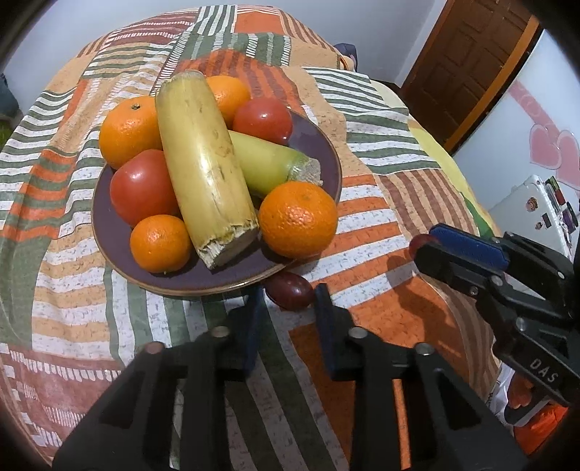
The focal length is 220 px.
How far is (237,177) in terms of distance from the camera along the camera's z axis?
98mm

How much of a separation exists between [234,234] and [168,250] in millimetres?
35

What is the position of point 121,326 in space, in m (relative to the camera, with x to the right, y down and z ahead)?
(-0.100, 0.055, 0.094)

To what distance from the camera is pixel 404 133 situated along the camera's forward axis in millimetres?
252

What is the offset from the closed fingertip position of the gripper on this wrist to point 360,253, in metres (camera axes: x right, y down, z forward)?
(0.048, -0.021, 0.017)

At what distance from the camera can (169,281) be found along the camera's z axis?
10.3cm

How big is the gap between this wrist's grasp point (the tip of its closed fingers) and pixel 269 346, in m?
0.036

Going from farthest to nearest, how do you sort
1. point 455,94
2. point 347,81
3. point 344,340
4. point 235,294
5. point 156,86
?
1. point 455,94
2. point 347,81
3. point 156,86
4. point 235,294
5. point 344,340

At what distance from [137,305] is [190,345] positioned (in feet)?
0.206

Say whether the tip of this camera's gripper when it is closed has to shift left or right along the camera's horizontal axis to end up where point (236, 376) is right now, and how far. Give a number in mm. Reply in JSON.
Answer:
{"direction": "left", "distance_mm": 19}

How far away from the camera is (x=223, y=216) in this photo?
91mm

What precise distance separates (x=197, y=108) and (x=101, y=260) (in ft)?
0.367

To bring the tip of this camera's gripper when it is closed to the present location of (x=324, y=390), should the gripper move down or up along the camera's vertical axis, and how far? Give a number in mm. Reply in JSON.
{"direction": "down", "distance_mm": 44}

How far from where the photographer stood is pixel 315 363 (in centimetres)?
10.0

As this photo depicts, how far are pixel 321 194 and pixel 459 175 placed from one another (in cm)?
34.4

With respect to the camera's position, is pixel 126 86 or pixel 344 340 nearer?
pixel 344 340

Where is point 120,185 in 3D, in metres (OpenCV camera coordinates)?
(-0.094, -0.027, 0.094)

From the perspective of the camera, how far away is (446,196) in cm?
20.1

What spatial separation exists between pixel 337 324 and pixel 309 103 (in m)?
0.223

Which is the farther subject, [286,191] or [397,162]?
[397,162]

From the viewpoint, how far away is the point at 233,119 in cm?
14.4

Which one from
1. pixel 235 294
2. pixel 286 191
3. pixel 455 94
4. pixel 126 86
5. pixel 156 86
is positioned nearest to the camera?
pixel 286 191

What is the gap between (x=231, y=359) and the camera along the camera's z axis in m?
0.066

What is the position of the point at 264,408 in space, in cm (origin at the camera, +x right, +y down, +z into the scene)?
(-1.3, 8.6, 8.5)

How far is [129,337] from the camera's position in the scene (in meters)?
0.093

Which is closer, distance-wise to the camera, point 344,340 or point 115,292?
point 344,340

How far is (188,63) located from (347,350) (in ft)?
1.252
